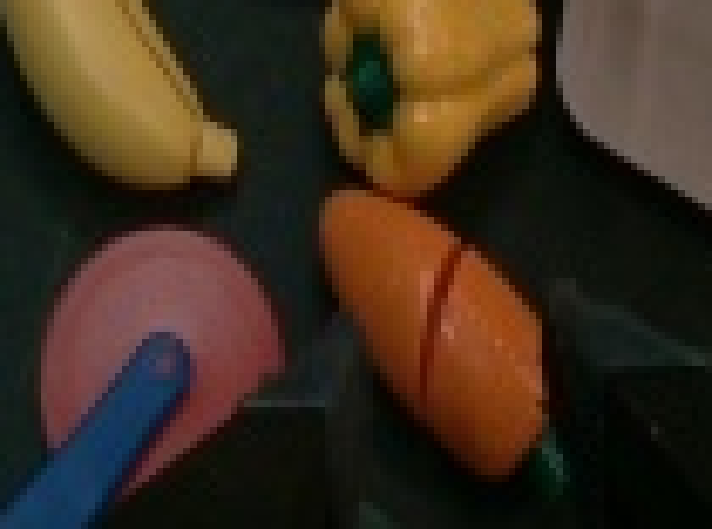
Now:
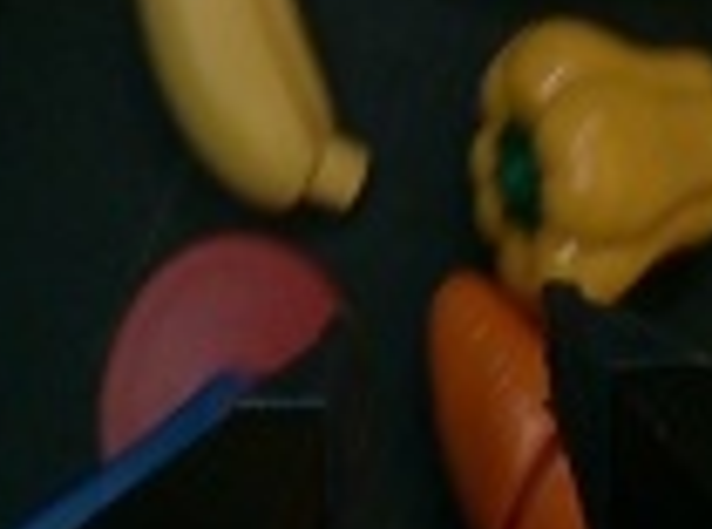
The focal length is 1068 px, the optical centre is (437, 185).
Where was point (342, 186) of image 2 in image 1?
[221, 161]
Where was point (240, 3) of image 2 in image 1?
[109, 19]
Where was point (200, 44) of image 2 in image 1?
[81, 57]
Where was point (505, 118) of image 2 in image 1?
[348, 45]
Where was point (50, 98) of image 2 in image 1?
out of view
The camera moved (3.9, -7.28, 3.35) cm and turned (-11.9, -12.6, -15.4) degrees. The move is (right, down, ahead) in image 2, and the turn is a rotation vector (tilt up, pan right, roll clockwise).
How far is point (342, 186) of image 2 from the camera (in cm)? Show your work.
In image 1: (221, 161)
Lens distortion: small
Without the rotation = (221, 161) rotated by (11.9, 12.6, 15.4) degrees = (498, -87)
Shift in y = -87 - 186 = -273 px
Pixels from centre = -87 - 185 = -272 px
Depth = (focal length * move down - pixels from centre * move ahead) / shift = (1068 * (-7.28) - (-272) * 3.35) / (-273) = (-7775.04 - (-911.2)) / (-273) = -6863.84 / (-273) = 25.1 cm
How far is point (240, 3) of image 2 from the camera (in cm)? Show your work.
In image 1: (109, 19)
Lens distortion: small, but non-square pixels can throw off triangulation
Depth by eye ≈ 24.3 cm
